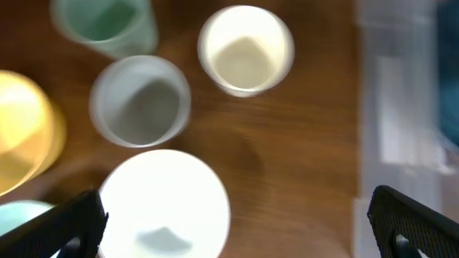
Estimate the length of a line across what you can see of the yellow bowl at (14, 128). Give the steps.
Actual size ≈ 11.5 cm
Edge pixels: (14, 72), (14, 188)
Apparent size = 188 - 72 = 116 px
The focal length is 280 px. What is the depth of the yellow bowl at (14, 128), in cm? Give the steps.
Distance from the camera = focal length * actual size / apparent size = 280 * 11.5 / 116 = 27.8 cm
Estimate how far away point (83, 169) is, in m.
0.299
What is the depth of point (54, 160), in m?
0.295
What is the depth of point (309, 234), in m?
0.295
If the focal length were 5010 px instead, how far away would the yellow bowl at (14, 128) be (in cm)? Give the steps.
Distance from the camera = focal length * actual size / apparent size = 5010 * 11.5 / 116 = 496.7 cm
